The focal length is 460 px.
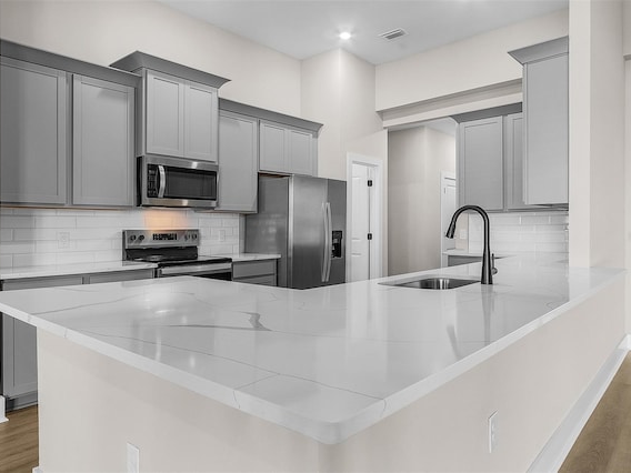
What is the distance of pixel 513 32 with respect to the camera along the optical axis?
4.82 m

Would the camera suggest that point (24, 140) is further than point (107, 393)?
Yes

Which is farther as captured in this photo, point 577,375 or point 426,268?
point 426,268

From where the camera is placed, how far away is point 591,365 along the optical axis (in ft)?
10.0

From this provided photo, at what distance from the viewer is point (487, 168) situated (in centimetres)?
501

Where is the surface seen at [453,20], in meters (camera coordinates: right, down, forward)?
(1.42, -2.22, 4.74)

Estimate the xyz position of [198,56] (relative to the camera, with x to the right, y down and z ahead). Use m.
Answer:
(-1.20, -1.85, 4.72)

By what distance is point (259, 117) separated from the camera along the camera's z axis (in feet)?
16.0

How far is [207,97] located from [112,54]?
86 centimetres

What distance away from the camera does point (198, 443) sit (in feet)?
3.88

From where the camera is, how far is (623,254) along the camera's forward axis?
4.44 m

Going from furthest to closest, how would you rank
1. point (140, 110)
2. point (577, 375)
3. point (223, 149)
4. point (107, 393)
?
point (223, 149) > point (140, 110) > point (577, 375) > point (107, 393)

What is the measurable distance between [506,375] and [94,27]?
13.4 ft

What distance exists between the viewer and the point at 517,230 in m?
5.04

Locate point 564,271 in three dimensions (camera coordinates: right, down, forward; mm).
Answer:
(1527, 214, 2834)

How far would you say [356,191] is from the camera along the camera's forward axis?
5922 mm

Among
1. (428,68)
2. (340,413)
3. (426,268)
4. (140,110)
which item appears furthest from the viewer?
(426,268)

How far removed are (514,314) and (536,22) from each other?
437 cm

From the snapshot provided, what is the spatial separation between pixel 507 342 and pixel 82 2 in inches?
166

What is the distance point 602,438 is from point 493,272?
43.0 inches

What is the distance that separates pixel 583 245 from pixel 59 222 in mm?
3927

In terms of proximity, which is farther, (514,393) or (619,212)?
(619,212)

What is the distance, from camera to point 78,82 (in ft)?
11.2
